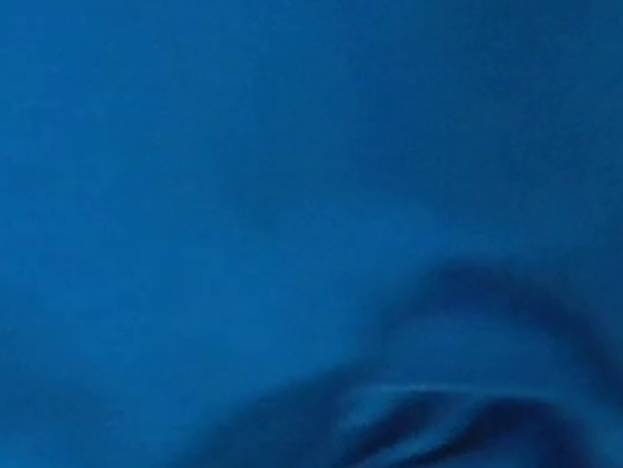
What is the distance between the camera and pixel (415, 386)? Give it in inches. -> About 5 inches from the camera.
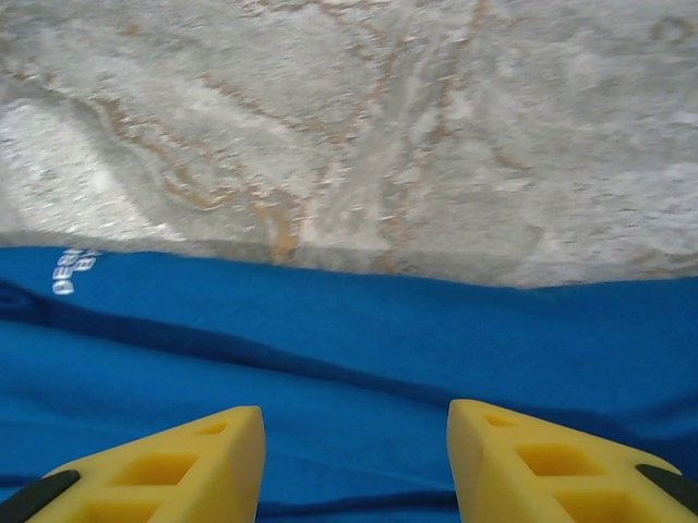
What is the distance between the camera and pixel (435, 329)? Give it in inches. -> About 7 inches from the camera.
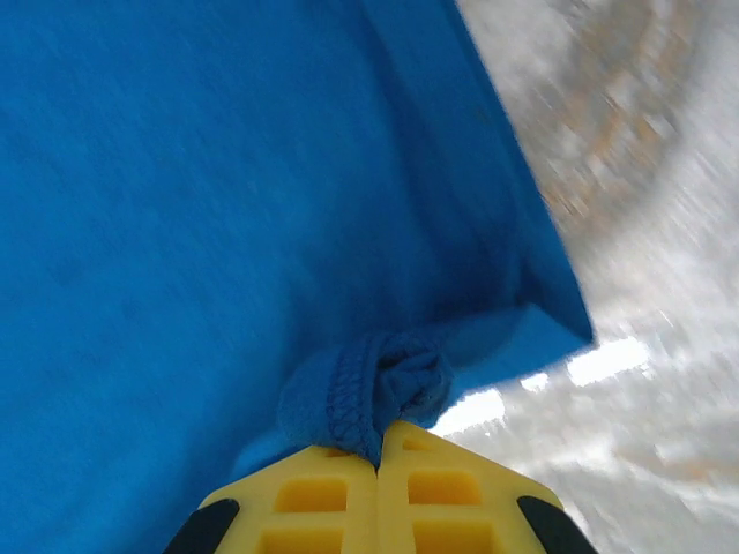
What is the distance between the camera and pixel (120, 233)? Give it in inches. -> About 5 inches from the camera.
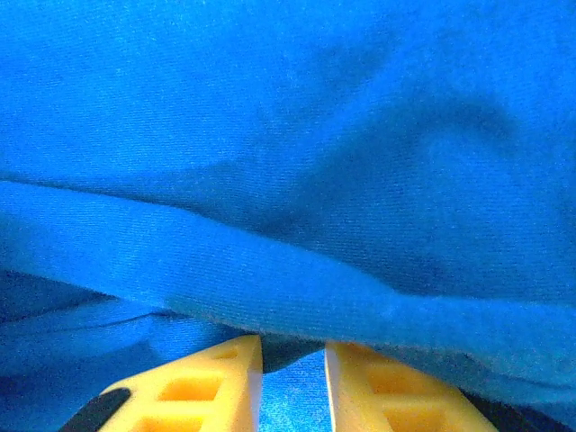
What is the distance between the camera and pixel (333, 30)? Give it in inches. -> About 3 inches from the camera.
